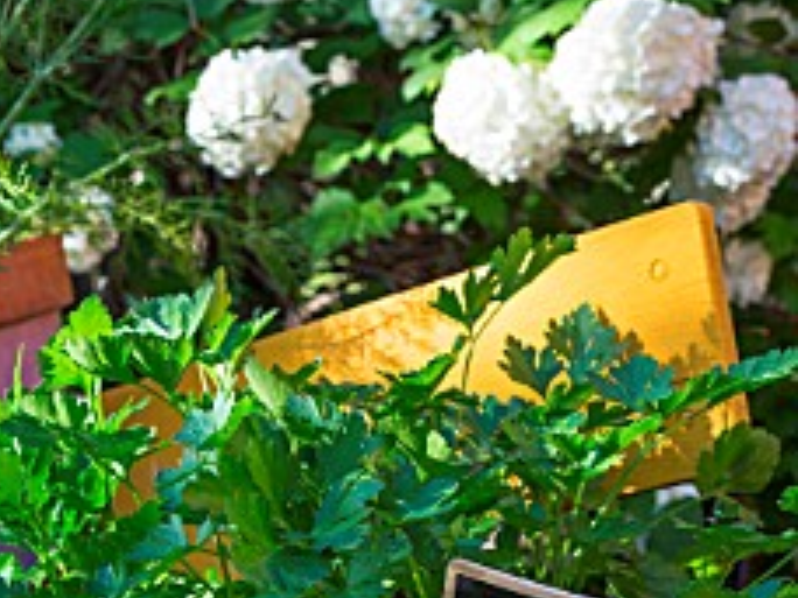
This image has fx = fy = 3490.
Q: The yellow painted board at [600, 274] from the spot at pixel [127, 582], distance (metres)? Just the number.
A: 0.40
Q: What's the range from the camera to the yellow painted board at [600, 274] (metres)? Just the number.
A: 1.78
Q: In this picture, how far from the camera is the spot at pixel [43, 243] (metres)? Just the number.
A: 2.03
Q: How far does the spot at pixel [365, 361] sit from the spot at pixel [418, 547] (metres)? Just the number.
A: 0.30
